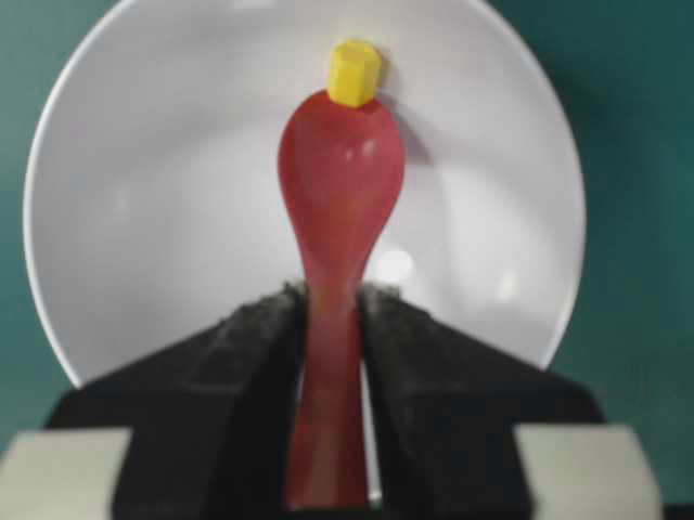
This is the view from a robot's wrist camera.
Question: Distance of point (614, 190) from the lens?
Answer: 24.5 cm

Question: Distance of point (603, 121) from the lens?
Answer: 24.3 cm

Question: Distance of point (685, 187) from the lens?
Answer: 24.3 cm

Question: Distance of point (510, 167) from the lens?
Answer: 20.4 cm

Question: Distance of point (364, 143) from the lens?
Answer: 19.4 cm

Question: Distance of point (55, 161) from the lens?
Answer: 19.8 cm

